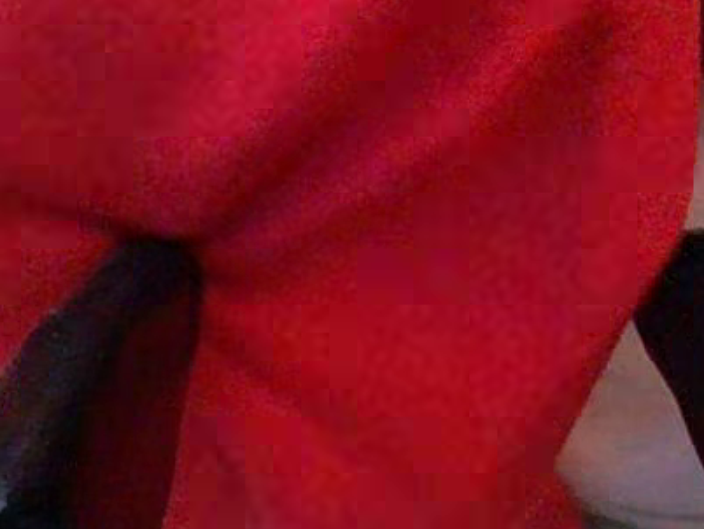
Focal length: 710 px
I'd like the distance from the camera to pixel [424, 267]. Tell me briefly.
Looks like 9.4 centimetres.

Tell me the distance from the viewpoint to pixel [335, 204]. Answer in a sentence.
Its depth is about 8.7 centimetres.

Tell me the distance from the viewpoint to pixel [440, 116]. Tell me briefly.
Roughly 8.1 centimetres from the viewpoint.

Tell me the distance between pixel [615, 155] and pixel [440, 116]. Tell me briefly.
2.2 centimetres

